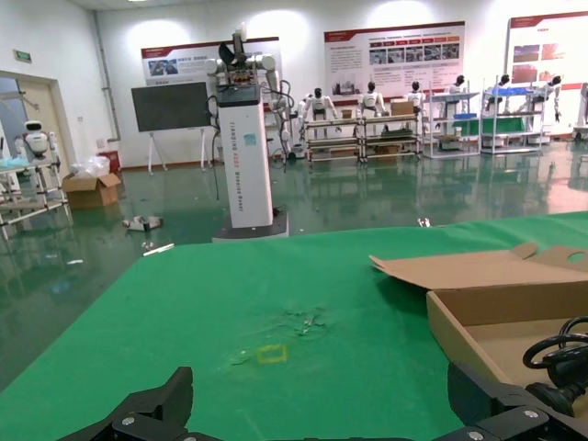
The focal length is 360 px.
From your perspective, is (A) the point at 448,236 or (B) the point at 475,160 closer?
(A) the point at 448,236

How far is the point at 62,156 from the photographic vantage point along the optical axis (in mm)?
5905

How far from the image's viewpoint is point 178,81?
647.4 centimetres

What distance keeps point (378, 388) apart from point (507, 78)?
6.934 m

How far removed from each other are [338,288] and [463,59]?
6.988m

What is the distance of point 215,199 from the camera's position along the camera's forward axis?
15.275 ft

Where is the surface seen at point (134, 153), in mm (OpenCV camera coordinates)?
(-3030, -1252, 6932)

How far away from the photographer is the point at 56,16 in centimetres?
569.2

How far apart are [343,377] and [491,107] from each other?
641.9cm

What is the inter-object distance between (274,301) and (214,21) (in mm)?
6845

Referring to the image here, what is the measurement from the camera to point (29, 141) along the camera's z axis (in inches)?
173.17

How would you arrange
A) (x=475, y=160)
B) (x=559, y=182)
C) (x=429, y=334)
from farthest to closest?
1. (x=475, y=160)
2. (x=559, y=182)
3. (x=429, y=334)

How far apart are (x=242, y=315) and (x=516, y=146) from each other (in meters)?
6.605

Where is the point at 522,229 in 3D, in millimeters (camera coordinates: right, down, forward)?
(519, 24, 804)

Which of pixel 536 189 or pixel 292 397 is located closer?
pixel 292 397

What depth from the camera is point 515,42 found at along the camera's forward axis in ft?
19.875

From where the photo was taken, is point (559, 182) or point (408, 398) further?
point (559, 182)

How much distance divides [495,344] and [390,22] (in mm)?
6899

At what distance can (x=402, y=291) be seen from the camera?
0.587 m

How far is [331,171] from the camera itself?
5.351 meters

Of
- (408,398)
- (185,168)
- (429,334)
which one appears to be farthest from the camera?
(185,168)

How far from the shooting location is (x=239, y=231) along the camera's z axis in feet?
8.924

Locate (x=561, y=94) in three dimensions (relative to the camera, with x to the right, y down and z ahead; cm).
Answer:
(465.9, -214.7, 614.2)
